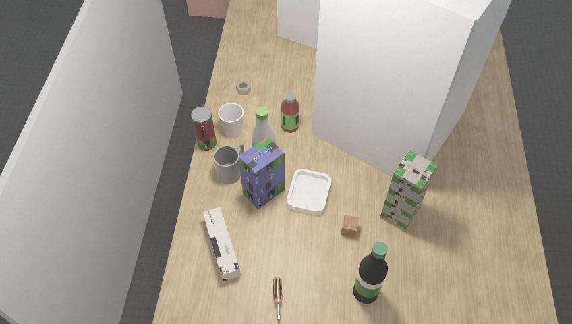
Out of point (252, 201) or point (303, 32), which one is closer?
point (252, 201)

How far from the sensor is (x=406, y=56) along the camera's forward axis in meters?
1.10

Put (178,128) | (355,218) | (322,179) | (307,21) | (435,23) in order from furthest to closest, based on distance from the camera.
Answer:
1. (178,128)
2. (307,21)
3. (322,179)
4. (355,218)
5. (435,23)

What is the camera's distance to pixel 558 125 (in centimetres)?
245.4

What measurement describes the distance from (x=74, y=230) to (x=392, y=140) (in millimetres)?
911

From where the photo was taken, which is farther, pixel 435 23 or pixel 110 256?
pixel 110 256

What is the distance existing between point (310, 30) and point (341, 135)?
412 mm

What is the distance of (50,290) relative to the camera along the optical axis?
4.535ft

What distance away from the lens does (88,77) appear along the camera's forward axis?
1506mm

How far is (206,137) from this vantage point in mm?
1428

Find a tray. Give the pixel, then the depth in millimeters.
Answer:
(309,192), 1402 millimeters

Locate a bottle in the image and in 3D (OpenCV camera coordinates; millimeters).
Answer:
(290, 113), at (12, -131, 1448)

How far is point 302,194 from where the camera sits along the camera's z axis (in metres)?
1.40

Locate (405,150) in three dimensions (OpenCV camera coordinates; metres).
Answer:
(0.296, -0.028, 1.318)

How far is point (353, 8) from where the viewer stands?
109.7 cm

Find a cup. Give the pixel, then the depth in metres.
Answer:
(231,115), 1.503 metres

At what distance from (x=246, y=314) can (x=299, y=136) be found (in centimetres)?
52.7

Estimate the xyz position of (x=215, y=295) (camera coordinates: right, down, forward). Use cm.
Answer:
(-16.4, 31.2, 124.3)

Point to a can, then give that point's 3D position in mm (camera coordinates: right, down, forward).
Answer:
[204,128], at (-215, -87, 1396)

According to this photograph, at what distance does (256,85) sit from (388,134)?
0.49 metres

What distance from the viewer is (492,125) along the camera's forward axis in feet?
5.04
